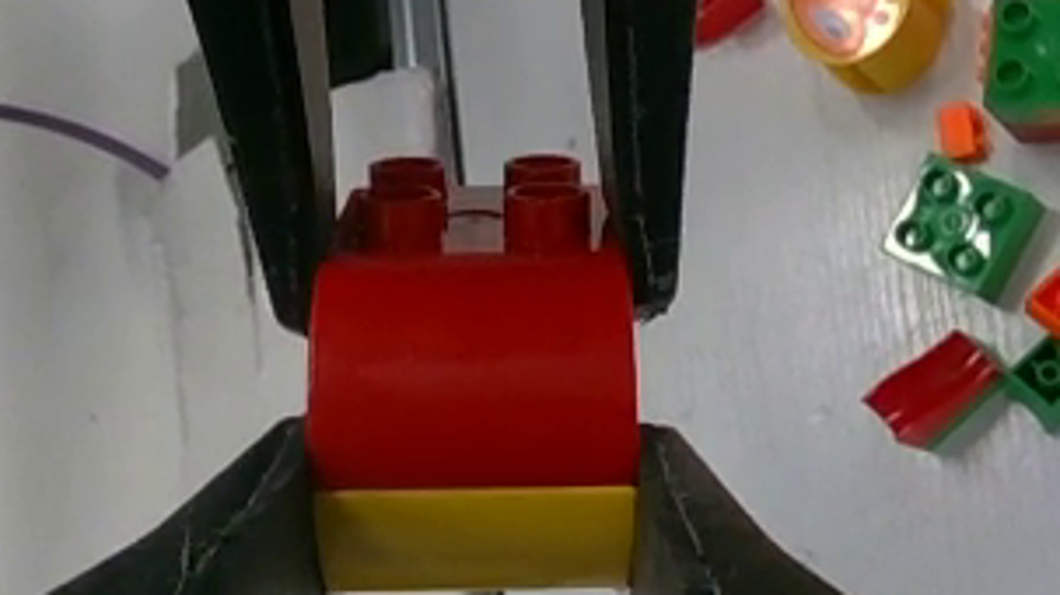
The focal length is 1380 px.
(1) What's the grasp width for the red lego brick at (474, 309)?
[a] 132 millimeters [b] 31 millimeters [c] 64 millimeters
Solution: b
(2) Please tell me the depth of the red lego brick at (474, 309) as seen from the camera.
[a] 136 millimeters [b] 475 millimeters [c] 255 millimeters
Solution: a
